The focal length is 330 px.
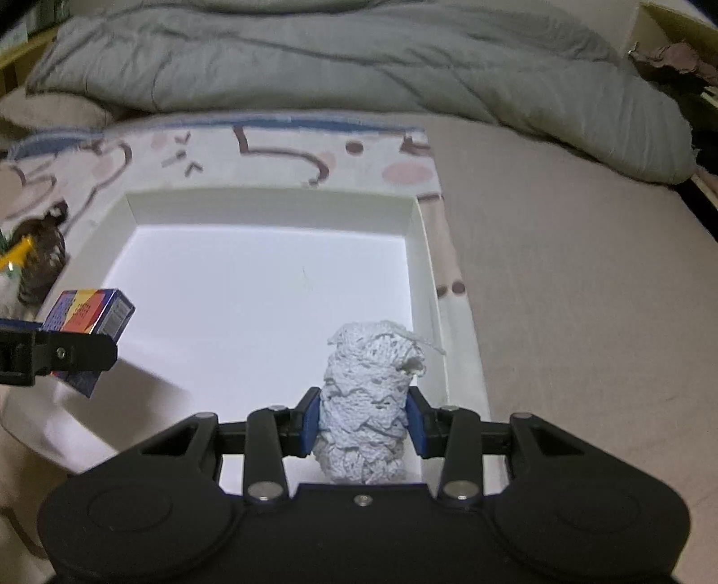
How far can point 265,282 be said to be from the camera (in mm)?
284

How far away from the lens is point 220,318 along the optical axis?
257mm

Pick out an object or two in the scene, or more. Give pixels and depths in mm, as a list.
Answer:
- card box (89, 316): 135 mm

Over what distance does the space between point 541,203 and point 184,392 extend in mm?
516

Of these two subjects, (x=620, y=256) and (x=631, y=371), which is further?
(x=620, y=256)

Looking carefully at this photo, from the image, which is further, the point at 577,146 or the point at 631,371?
the point at 577,146

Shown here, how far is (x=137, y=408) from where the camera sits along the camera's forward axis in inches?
7.92

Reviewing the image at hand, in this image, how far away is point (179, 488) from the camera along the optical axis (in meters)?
0.051

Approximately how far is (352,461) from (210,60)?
0.758 meters

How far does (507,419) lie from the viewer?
0.805ft

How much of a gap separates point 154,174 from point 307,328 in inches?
13.19

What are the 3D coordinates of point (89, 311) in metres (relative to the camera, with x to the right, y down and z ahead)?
(-0.153, 0.000, 0.138)

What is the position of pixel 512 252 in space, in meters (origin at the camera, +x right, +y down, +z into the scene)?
(0.174, -0.071, 0.366)

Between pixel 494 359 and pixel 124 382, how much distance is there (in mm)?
313

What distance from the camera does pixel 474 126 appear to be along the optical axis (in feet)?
1.925

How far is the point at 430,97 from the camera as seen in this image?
1.830ft

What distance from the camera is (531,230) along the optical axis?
399 millimetres
